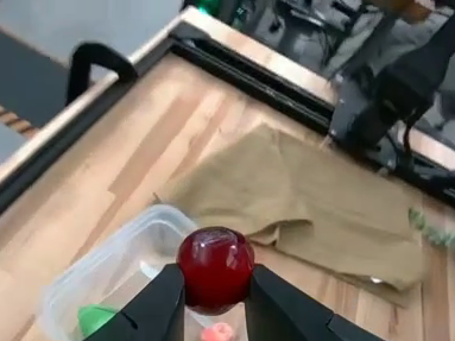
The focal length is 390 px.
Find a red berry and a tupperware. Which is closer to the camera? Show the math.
Red berry: pixel (216, 267), depth ~ 9.7 cm
Tupperware: pixel (114, 296), depth ~ 38.8 cm
Compare the depths: 9.7 < 38.8
Answer: red berry
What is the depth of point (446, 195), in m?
0.646
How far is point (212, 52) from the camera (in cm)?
69.2
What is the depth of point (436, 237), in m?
0.590
